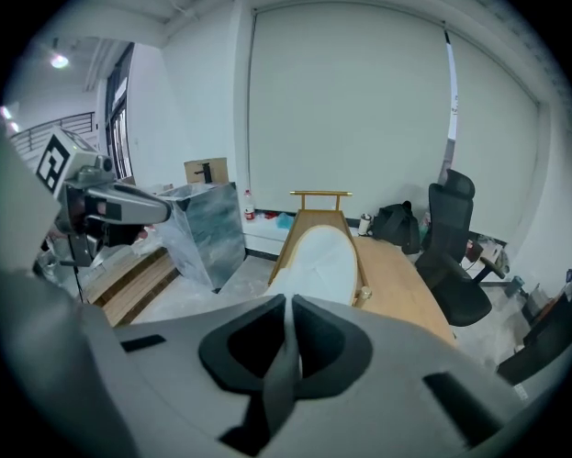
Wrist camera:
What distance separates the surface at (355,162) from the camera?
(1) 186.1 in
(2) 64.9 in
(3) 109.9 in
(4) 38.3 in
(4) 38.3 in

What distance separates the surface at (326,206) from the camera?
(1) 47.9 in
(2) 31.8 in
(1) 47.9 in

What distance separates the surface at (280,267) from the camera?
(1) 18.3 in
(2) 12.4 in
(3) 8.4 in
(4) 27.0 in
(1) 18.3 in

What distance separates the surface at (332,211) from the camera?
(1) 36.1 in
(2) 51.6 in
(1) 36.1 in

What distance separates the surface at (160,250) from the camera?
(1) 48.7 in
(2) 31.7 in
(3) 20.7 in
(1) 48.7 in

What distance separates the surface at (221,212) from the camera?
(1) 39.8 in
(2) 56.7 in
(1) 39.8 in

